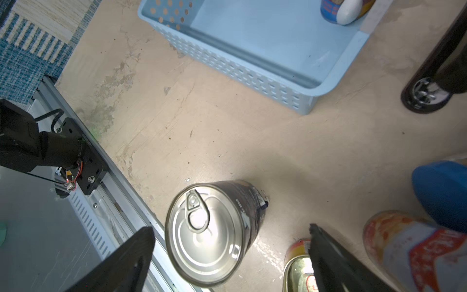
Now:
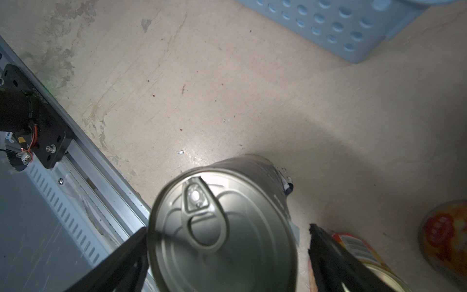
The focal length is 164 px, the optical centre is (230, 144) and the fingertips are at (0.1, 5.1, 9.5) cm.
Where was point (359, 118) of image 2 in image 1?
[312, 152]
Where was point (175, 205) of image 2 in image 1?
[181, 206]
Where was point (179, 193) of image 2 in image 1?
[184, 199]
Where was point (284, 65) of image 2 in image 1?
[260, 116]
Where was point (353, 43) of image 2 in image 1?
[296, 105]
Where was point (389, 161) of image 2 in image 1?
[335, 182]
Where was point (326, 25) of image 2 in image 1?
[278, 95]
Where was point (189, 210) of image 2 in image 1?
[189, 209]
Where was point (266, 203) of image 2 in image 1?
[229, 203]
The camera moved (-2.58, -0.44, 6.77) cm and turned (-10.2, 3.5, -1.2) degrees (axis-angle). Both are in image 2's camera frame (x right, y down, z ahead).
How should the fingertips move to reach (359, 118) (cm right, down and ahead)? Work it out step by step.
Same point in image 1: (312, 152)
Lens distortion: small
Without the rotation = (312, 152) rotated by (10.2, -3.5, 1.2) degrees = (300, 124)
Parallax in x = 300 − 359 = -59 px
Pixels from centre = 300 − 230 = 70 px
Depth = (focal length × move right − pixels from centre × move ahead) ÷ parallax = (164 × (-2.58) − 70 × 6.77) ÷ (-59) = (-423.12 − 473.9) ÷ (-59) = -897.02 ÷ (-59) = 15.2 cm
Right of the camera = (x − centre x) × depth ÷ focal length = (359 − 230) × 15.2 ÷ 164 = 12.0 cm
Down from the camera = (y − centre y) × depth ÷ focal length = (118 − 144) × 15.2 ÷ 164 = -2.4 cm
Offset = (right, down, depth) − fingertips = (12.0, -2.4, 15.2) − (0.1, 5.1, 9.5) = (11.9, -7.5, 5.7) cm
Between the fingers? no
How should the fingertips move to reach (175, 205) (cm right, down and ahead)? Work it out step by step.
Same point in image 1: (181, 206)
Lens distortion: small, but non-square pixels can throw off triangulation
Estimated depth ≈ 8.2 cm
Right of the camera ≈ -2.8 cm
Down from the camera ≈ 2.8 cm
Offset = (right, down, depth) − fingertips = (-2.8, 2.8, 8.2) − (0.1, 5.1, 9.5) = (-2.9, -2.3, -1.3) cm
Between the fingers? no
